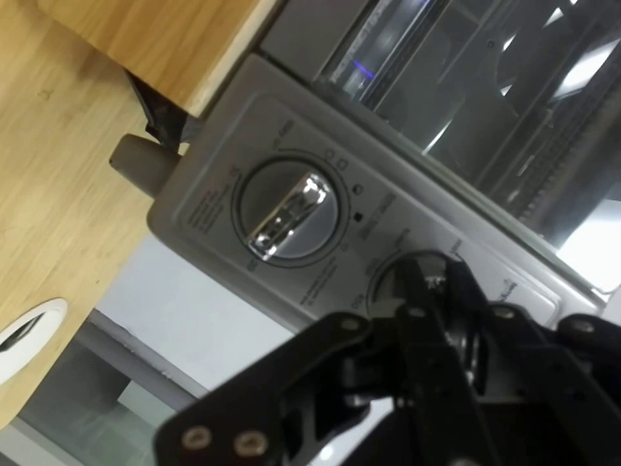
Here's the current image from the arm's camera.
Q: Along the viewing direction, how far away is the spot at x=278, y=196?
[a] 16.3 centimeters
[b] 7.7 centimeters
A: a
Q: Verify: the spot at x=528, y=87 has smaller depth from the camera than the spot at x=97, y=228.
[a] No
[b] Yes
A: b
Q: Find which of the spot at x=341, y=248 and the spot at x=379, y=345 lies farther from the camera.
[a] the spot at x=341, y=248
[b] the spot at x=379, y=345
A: a
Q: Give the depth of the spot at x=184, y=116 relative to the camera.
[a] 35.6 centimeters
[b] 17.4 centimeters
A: b
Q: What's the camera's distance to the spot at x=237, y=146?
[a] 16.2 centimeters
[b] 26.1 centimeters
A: a
